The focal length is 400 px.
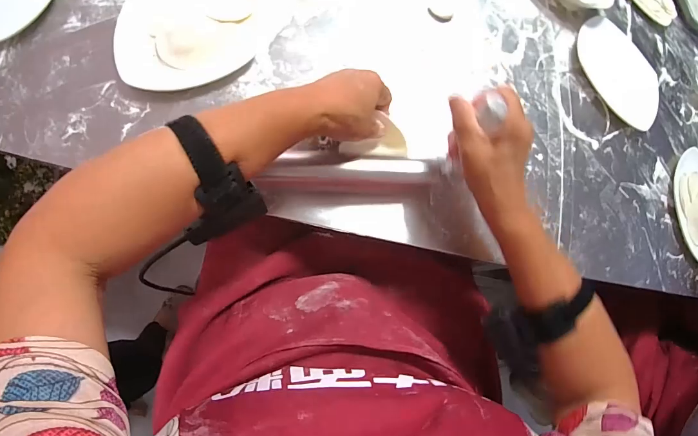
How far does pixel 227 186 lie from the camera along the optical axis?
260 mm

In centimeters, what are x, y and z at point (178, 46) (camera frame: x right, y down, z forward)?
(-18.9, -19.4, 38.4)

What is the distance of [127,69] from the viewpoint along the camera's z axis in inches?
14.68

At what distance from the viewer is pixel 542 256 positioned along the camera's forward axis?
31.5 centimetres

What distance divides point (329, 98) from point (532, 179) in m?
0.280

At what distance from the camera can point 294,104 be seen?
0.276m

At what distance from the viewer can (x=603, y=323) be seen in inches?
12.01

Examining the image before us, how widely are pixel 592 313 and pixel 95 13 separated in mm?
667

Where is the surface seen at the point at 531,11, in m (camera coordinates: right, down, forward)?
(0.286, -0.304, 0.490)

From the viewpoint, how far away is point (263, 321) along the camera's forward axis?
37.9cm

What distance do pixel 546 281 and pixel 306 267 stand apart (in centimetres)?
26.1

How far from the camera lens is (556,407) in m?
0.308

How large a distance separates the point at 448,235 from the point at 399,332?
4.79 inches

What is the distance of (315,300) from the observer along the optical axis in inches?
15.23

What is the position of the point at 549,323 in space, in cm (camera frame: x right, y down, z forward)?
(18.5, 9.7, 31.7)

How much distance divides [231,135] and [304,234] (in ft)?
0.681

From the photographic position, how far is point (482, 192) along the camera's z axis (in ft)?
1.076
